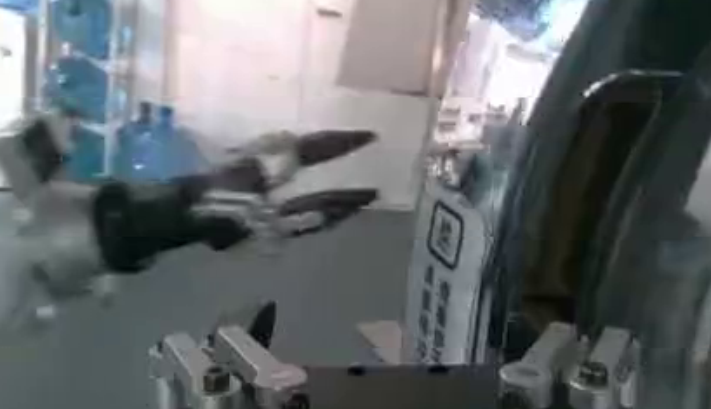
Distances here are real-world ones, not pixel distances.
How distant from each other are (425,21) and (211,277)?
1.094m

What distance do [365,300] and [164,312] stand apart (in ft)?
2.069

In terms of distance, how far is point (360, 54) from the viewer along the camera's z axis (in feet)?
4.563

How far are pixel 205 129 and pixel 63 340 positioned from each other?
1.925m

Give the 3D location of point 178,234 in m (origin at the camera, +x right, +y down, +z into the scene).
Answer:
(-0.124, 0.020, 0.406)

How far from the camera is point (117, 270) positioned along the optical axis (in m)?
0.401

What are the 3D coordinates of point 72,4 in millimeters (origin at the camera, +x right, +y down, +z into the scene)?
(-1255, -885, 2508)

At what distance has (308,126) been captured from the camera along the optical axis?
3202mm

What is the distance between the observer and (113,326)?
57.59 inches

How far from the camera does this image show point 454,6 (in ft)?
4.630

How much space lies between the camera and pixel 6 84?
2506 mm

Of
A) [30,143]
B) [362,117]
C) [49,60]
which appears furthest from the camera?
[362,117]

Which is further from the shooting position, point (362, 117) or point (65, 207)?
point (362, 117)

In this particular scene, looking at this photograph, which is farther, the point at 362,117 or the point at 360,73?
the point at 362,117

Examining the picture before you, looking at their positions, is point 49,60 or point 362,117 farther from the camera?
point 362,117

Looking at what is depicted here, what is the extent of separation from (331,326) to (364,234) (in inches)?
47.42

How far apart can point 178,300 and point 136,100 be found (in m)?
1.624

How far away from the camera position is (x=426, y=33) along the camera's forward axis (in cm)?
142.9

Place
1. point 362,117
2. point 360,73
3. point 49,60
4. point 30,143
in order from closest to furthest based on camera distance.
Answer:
point 30,143 < point 360,73 < point 49,60 < point 362,117

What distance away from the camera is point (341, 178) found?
10.717ft

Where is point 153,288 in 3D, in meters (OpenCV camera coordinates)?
(-0.614, 0.252, 1.770)

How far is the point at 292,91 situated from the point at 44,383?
2.245 m

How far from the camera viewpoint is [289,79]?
10.321 feet
